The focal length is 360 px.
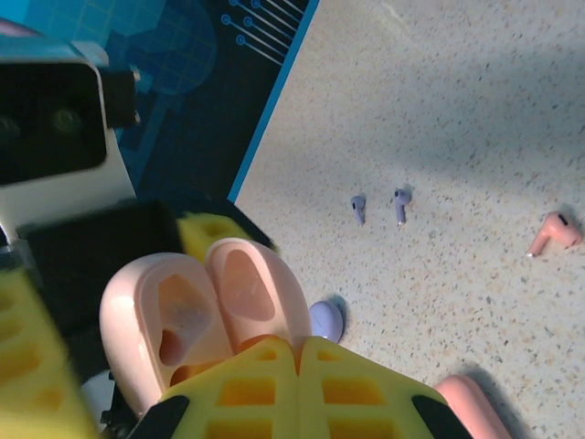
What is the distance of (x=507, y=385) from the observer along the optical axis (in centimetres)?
22.1

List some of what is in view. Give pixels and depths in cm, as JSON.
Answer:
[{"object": "pinkish earbud", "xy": [553, 236], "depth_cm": 21.8}, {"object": "lavender case", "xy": [325, 320], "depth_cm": 35.1}]

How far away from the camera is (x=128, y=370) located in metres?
0.082

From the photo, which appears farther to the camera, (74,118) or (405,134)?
(405,134)

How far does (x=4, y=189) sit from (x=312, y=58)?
571 millimetres

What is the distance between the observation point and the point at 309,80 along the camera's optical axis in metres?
0.591

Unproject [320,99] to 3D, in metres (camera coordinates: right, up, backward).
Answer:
(0.040, 0.187, -0.539)

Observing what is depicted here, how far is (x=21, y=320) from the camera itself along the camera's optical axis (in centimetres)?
9.8

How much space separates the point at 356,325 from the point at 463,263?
12.0cm

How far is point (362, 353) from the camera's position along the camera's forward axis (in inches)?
12.82

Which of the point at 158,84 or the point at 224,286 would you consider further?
the point at 158,84

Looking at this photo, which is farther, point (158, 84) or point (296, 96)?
point (158, 84)

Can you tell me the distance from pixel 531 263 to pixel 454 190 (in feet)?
0.285

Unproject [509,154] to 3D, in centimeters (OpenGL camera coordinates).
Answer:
(16.2, 5.2, -26.6)

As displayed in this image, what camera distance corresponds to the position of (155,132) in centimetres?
67.6

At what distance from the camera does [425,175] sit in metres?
0.328

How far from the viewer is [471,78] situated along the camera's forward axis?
31.8 cm

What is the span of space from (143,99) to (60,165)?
591 mm
